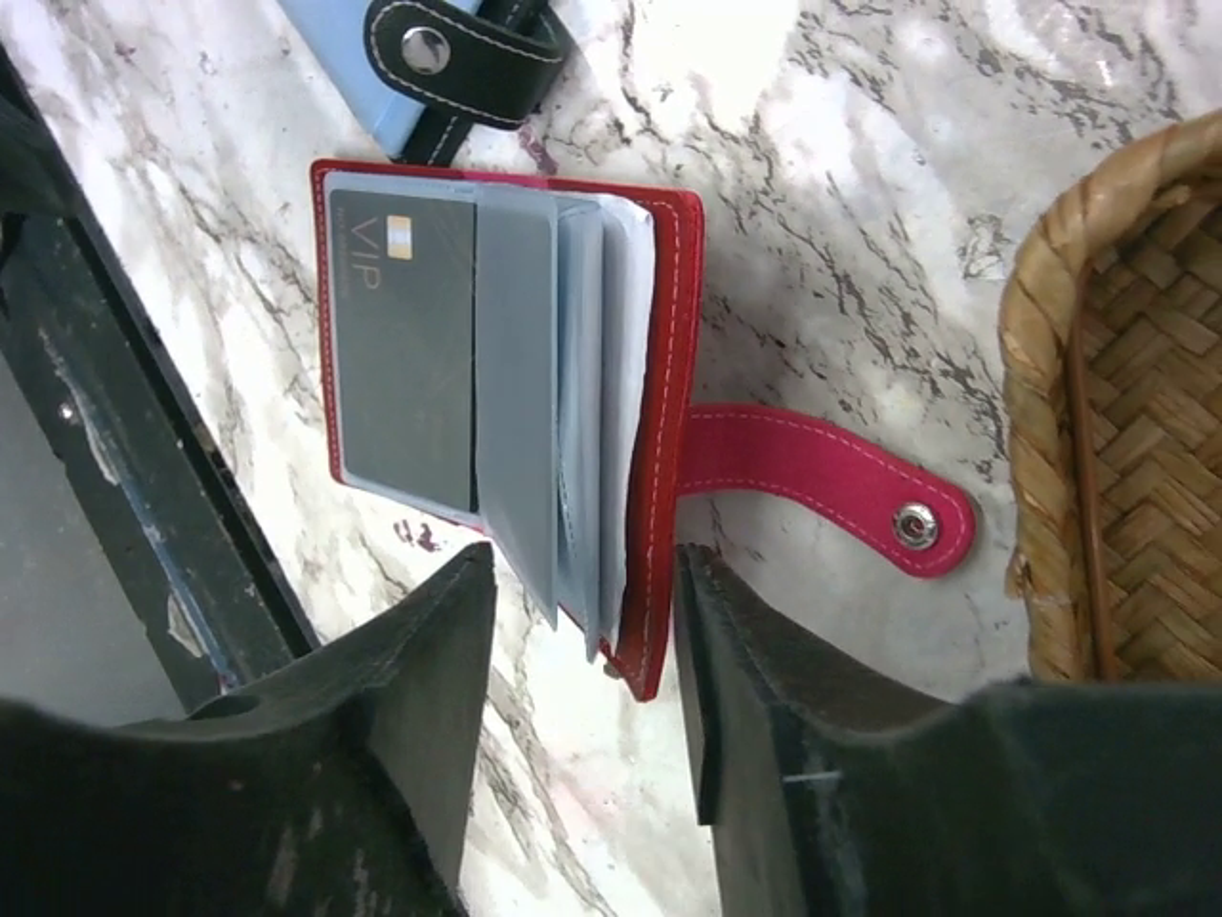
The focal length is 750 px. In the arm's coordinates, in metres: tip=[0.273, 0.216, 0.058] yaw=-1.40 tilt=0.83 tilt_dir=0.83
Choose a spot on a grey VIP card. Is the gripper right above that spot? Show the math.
Grey VIP card: pixel (401, 253)
Where the gripper would land: (590, 560)
Offset right in the image ≈ -0.081 m
Offset up in the image ≈ 0.062 m
Image right, in the arm's axes = (cos(yaw), sin(yaw)) = (cos(-1.40), sin(-1.40)) = (0.170, -0.985)
Image up, in the arm's axes = (-sin(yaw), cos(yaw)) = (0.985, 0.170)
Move = offset right × image right + offset up × image up = -0.081 × (0.170, -0.985) + 0.062 × (0.985, 0.170) = (0.047, 0.090) m
Goal = tip + move = (0.273, 0.216) + (0.047, 0.090) = (0.320, 0.306) m
Distance to move = √(0.047² + 0.090²) = 0.102 m
Lined up (within 0.02 m)? 0.102 ≥ 0.02, so no
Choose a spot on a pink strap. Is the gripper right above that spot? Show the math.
Pink strap: pixel (739, 447)
Where the gripper would land: (590, 560)
Offset right in the image ≈ 0.015 m
Offset up in the image ≈ 0.017 m
Image right, in the arm's axes = (cos(yaw), sin(yaw)) = (cos(-1.40), sin(-1.40)) = (0.170, -0.985)
Image up, in the arm's axes = (-sin(yaw), cos(yaw)) = (0.985, 0.170)
Move = offset right × image right + offset up × image up = 0.015 × (0.170, -0.985) + 0.017 × (0.985, 0.170) = (0.019, -0.012) m
Goal = tip + move = (0.273, 0.216) + (0.019, -0.012) = (0.292, 0.204) m
Distance to move = √(0.019² + (-0.012)²) = 0.022 m
Lined up (within 0.02 m)? 0.022 ≥ 0.02, so no
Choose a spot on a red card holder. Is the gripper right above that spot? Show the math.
Red card holder: pixel (902, 511)
Where the gripper would land: (590, 560)
Offset right in the image ≈ 0.050 m
Offset up in the image ≈ 0.008 m
Image right, in the arm's axes = (cos(yaw), sin(yaw)) = (cos(-1.40), sin(-1.40)) = (0.170, -0.985)
Image up, in the arm's axes = (-sin(yaw), cos(yaw)) = (0.985, 0.170)
Move = offset right × image right + offset up × image up = 0.050 × (0.170, -0.985) + 0.008 × (0.985, 0.170) = (0.016, -0.048) m
Goal = tip + move = (0.273, 0.216) + (0.016, -0.048) = (0.289, 0.168) m
Distance to move = √(0.016² + (-0.048)²) = 0.051 m
Lined up (within 0.02 m)? 0.051 ≥ 0.02, so no
